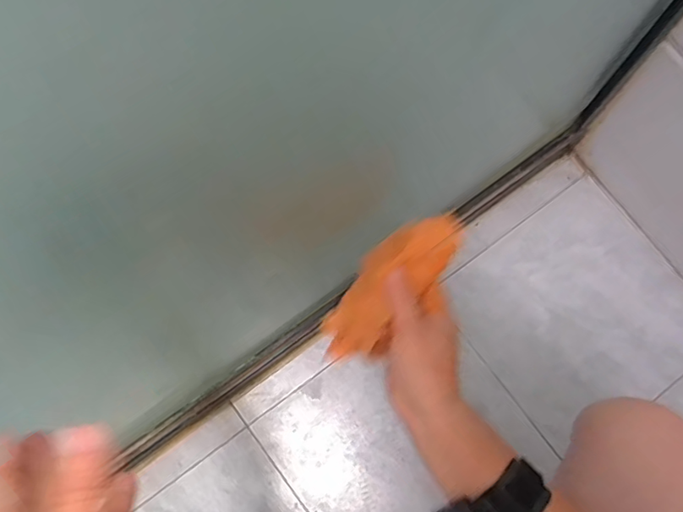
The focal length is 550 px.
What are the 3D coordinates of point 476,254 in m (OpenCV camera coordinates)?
(0.187, 0.000, 0.757)

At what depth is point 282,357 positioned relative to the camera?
0.693m

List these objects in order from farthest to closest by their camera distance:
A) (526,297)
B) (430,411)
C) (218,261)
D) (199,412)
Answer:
(218,261), (526,297), (199,412), (430,411)

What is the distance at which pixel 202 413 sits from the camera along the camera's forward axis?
66.5 cm

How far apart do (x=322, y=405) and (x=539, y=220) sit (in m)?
0.403

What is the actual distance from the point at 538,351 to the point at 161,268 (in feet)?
1.769

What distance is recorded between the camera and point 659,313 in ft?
2.413

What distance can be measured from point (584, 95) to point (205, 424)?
625mm

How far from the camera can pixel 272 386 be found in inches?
27.69

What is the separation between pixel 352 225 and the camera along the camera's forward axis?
769 mm

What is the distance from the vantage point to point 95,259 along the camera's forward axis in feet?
2.559

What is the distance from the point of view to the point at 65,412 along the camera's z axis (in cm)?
72.7

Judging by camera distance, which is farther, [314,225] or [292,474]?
[314,225]

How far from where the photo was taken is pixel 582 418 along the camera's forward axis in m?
0.468

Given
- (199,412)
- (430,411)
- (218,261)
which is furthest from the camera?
(218,261)

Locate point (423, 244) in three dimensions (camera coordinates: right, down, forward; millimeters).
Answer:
(67, -8, 448)

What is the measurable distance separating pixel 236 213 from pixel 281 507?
1.351 feet

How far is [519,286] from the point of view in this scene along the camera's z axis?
73.9 centimetres

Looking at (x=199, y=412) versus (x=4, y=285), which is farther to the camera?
(x=4, y=285)

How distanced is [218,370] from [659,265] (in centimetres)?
64.2

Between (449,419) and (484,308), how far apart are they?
0.367 metres

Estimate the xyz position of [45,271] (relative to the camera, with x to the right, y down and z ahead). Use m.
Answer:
(-0.399, 0.023, 0.754)

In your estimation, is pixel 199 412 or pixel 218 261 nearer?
pixel 199 412
